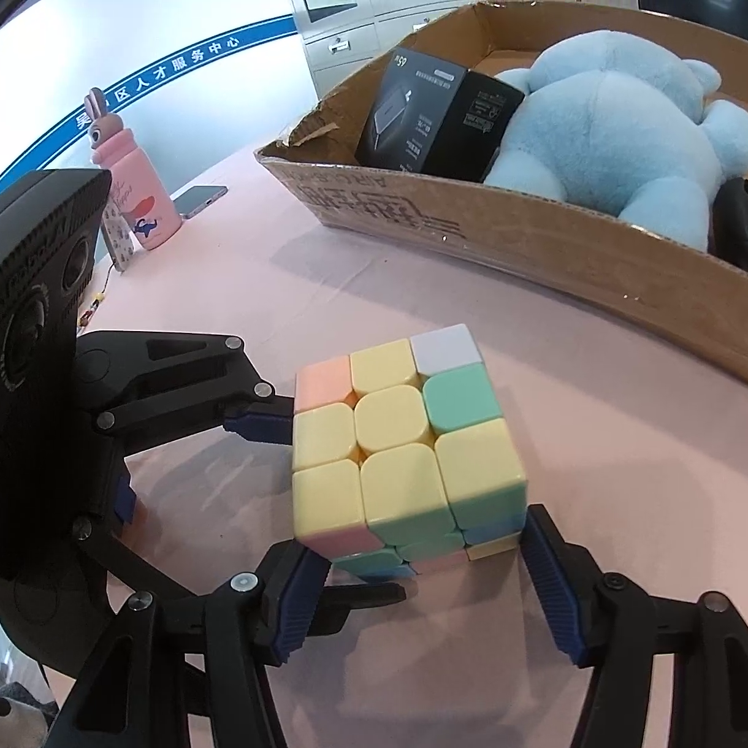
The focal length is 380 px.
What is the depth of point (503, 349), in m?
0.164
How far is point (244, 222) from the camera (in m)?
0.302
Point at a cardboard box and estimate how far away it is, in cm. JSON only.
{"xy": [728, 336], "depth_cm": 11.0}
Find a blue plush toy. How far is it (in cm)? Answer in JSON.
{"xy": [612, 129], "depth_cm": 11.4}
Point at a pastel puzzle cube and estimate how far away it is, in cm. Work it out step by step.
Location: (408, 480)
Opposite edges: (292, 489), (508, 431)
Size in pixels = √((508 - 292)² + (489 - 431)²) = 224 px
True size ≈ 5.6 cm
Distance = focal length · true size / size in pixels = 380 · 5.6 / 224 = 9.5 cm
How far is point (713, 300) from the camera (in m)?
0.099
